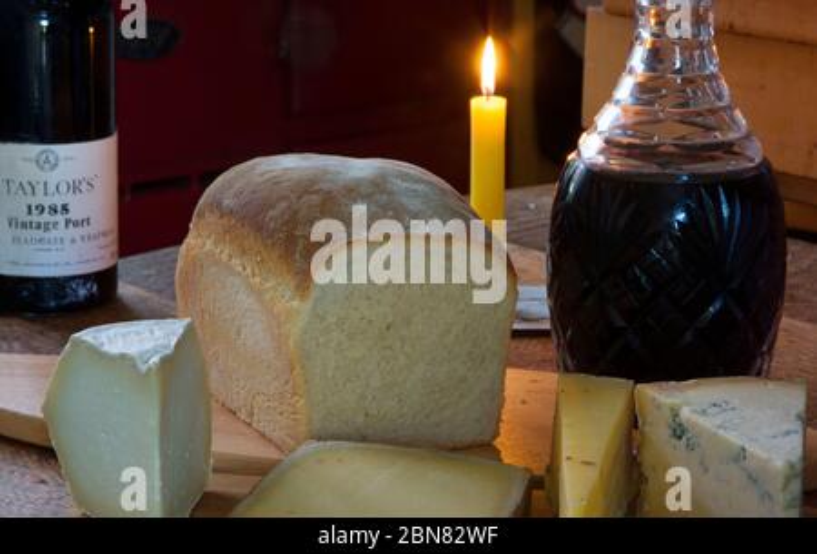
[INFO] the dark red liquid in decanter at pixel x=667, y=273 width estimate: 11.0 cm
[INFO] the yellow cheese block at pixel x=385, y=484/the candle flame closer to camera: The yellow cheese block
[INFO] greater longest dimension the yellow cheese block at pixel x=385, y=484 vs the candle flame: The yellow cheese block
[INFO] the dark red liquid in decanter at pixel x=667, y=273 camera depth: 114.1 cm
